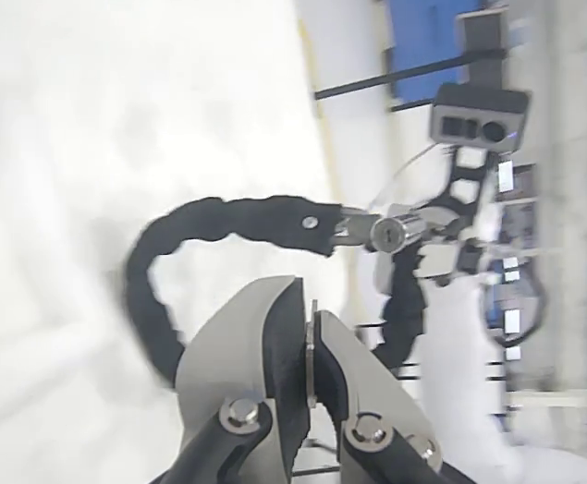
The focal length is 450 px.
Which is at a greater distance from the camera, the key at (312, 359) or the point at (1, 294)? point at (1, 294)
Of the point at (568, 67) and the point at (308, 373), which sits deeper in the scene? point at (568, 67)
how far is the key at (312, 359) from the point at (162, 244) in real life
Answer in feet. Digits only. 0.7
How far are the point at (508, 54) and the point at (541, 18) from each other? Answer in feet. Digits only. 9.1
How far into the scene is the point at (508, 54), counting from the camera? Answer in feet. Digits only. 7.5
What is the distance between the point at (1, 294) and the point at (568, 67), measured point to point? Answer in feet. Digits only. 17.6
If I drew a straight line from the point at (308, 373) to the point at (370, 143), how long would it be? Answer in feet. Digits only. 13.6
